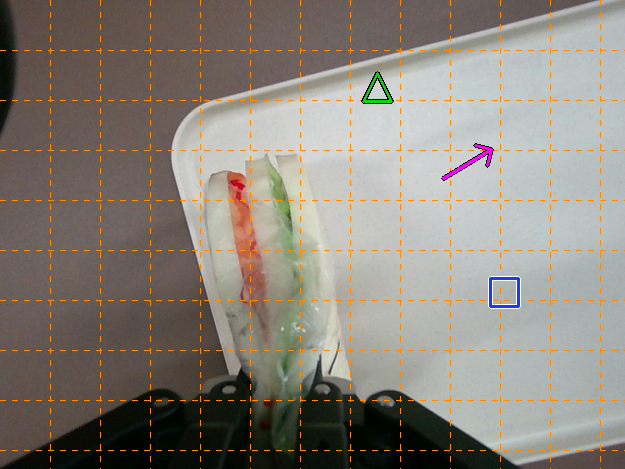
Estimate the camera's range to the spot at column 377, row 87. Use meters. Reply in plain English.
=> The photo places the spot at column 377, row 87 at a depth of 0.231 m.
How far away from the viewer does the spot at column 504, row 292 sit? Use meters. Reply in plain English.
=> From the viewpoint of this photo, the spot at column 504, row 292 is 0.241 m away.
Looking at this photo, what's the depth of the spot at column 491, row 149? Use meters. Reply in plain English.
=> The estimated depth of the spot at column 491, row 149 from the camera is 0.233 m.
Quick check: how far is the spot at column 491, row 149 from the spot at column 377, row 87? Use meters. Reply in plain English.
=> The vector from the spot at column 491, row 149 to the spot at column 377, row 87 has a length of 0.080 m.
